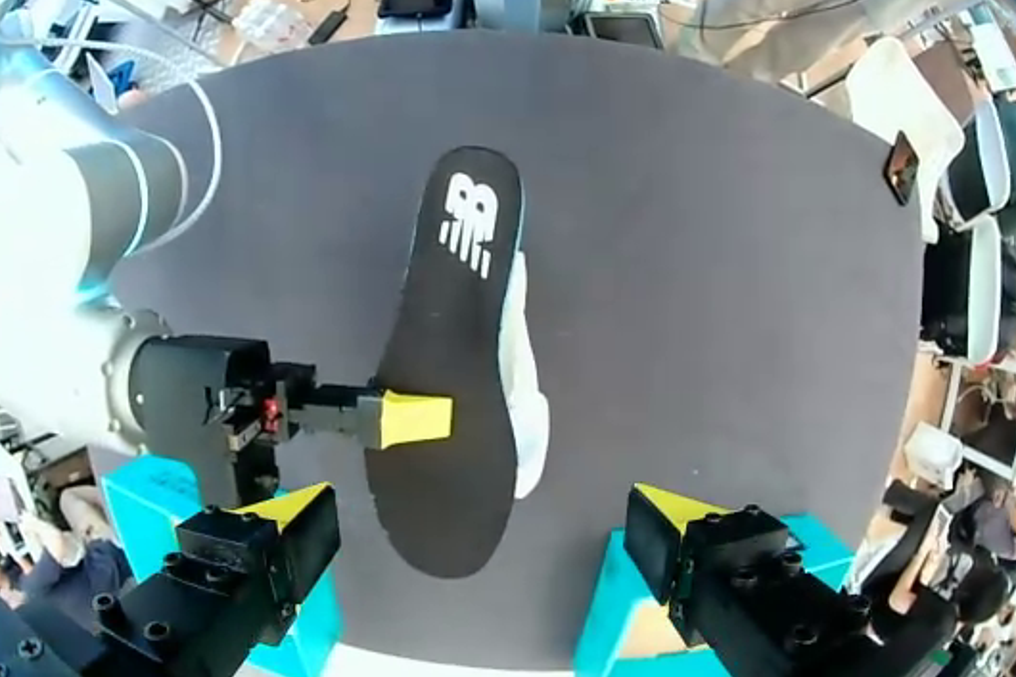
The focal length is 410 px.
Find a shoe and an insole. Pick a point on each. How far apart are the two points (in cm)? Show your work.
Shoe: pixel (531, 388), depth ~ 39.1 cm
Insole: pixel (453, 367), depth ~ 21.7 cm
Offset in the image plane ~ 7.1 cm
Depth offset = 39.1 - 21.7 = 17.4 cm
Total distance = sqrt(offset in the image plane**2 + depth offset**2) = sqrt(7.1**2 + 17.4**2) = 18.8 cm
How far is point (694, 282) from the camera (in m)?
0.438
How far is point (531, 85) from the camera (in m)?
0.422
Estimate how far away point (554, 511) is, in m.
0.487
